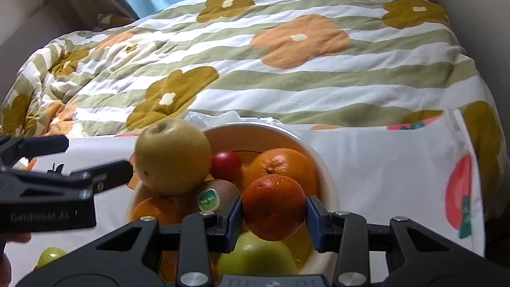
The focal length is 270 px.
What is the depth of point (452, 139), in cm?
21.9
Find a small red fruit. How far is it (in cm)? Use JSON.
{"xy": [226, 164], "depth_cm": 25.8}
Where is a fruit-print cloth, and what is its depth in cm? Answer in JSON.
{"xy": [394, 176], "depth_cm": 23.7}
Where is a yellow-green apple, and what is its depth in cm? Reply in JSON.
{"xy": [174, 157], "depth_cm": 21.1}
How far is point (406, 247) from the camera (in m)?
0.070
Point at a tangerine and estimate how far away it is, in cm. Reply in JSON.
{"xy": [274, 208], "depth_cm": 12.5}
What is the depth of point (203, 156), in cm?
22.8
